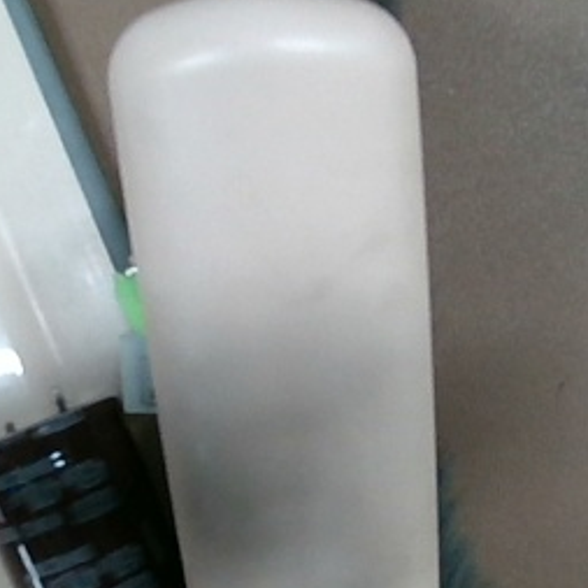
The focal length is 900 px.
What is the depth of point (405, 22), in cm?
17.2
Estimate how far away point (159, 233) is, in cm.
11.6
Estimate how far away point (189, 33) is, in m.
0.107
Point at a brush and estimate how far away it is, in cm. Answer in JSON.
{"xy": [300, 426], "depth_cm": 11.9}
